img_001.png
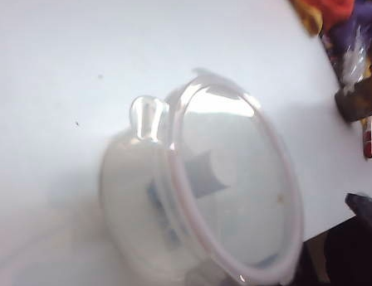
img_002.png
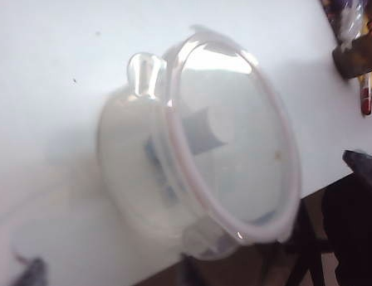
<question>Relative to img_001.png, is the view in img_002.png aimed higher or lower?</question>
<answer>Lower.</answer>
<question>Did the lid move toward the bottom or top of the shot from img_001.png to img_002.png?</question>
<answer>Top.</answer>
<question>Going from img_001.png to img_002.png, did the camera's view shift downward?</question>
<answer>Yes.</answer>
